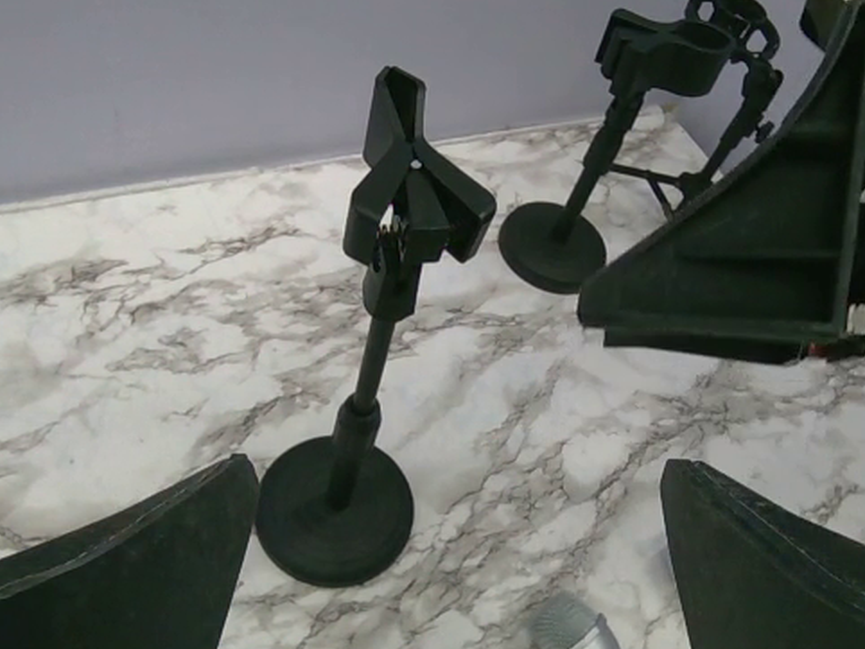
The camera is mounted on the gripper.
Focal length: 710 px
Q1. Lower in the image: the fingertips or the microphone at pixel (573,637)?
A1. the microphone at pixel (573,637)

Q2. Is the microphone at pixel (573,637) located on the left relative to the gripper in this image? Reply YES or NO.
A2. NO

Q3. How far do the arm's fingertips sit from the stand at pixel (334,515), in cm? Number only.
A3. 35.2

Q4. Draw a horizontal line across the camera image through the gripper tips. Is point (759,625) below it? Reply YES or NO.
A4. YES

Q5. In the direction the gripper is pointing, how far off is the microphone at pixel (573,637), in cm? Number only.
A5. 8.8

